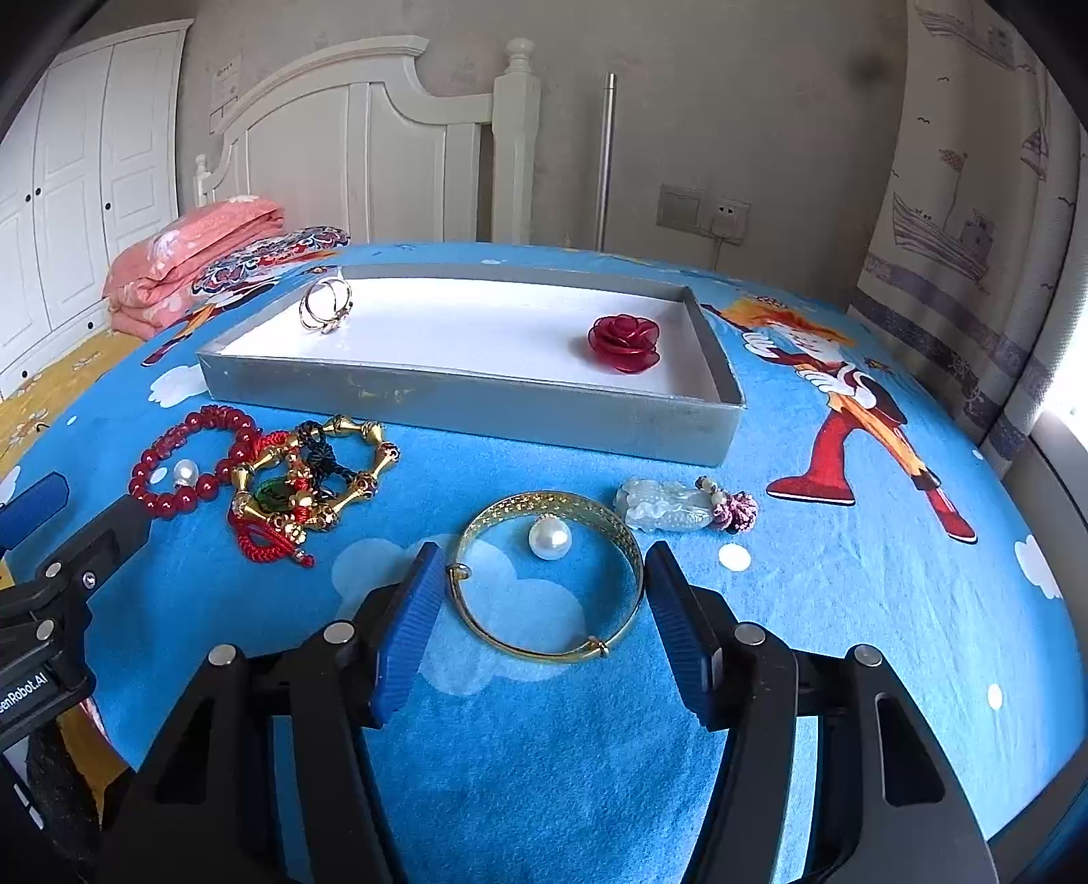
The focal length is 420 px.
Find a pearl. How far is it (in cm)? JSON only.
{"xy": [549, 541], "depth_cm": 13.0}
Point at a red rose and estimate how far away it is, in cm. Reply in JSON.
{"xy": [624, 344], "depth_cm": 22.7}
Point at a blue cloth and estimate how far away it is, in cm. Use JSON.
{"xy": [545, 749], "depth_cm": 8.7}
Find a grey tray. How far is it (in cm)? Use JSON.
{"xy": [470, 402], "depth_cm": 17.2}
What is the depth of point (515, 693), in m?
0.099
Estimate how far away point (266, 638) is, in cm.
10.1
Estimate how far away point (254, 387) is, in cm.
18.7
